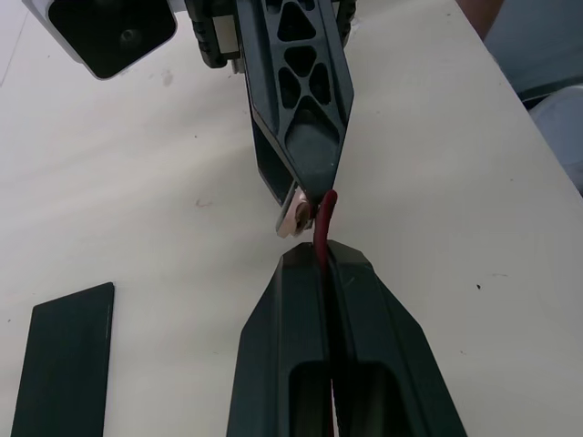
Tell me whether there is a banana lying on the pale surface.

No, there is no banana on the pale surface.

From the camera, how far is the dark red strap at x=324, y=213?

The camera depth at the dark red strap at x=324, y=213 is 0.092 metres.

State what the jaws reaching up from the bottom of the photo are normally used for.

They are normally used for gripping and holding objects.

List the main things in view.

Dark gripper jaws, another robot arm's gripper, a dark red strip, a dark rectangular object, a pale tabletop

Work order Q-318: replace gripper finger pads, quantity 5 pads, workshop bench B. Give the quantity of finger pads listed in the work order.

The work order lists 5 pads.

Is the gap between the camera and the spot at pixel x=86, y=379 smaller than 0.1 metres? Write 1 for yes and 0 for no.

0

